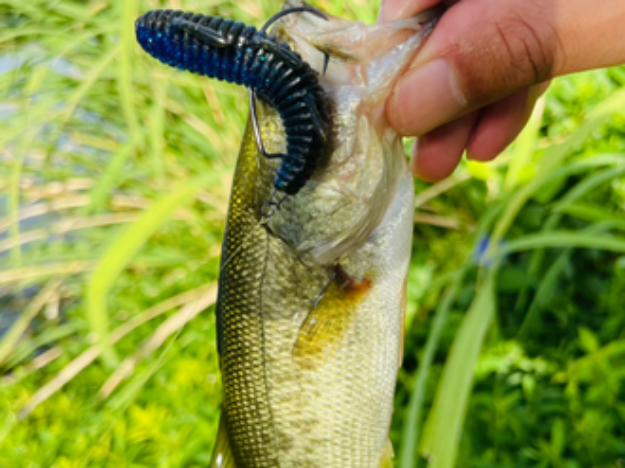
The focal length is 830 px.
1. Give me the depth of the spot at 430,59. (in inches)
Approx. 8.2 inches
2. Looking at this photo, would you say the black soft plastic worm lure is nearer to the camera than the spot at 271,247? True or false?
True
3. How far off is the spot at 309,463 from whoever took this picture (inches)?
Approx. 9.1 inches
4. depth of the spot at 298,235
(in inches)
Approx. 8.5 inches
